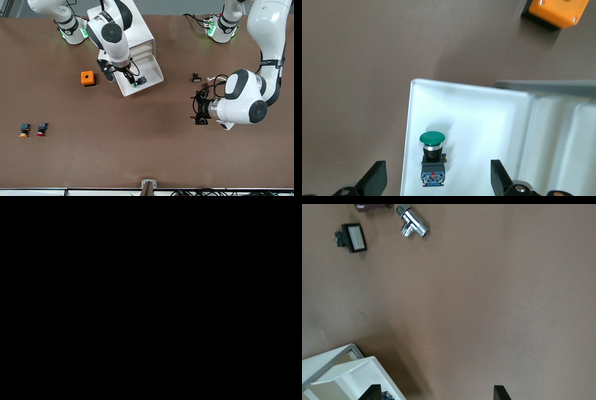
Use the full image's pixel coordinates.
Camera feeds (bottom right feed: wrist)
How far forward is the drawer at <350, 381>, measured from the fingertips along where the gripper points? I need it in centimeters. 30.9 centimeters
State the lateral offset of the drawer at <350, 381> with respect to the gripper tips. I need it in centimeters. left 24.3 centimeters
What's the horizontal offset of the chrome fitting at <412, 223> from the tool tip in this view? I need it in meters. left 0.050 meters
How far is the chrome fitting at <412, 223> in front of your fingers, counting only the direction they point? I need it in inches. 6.5 inches
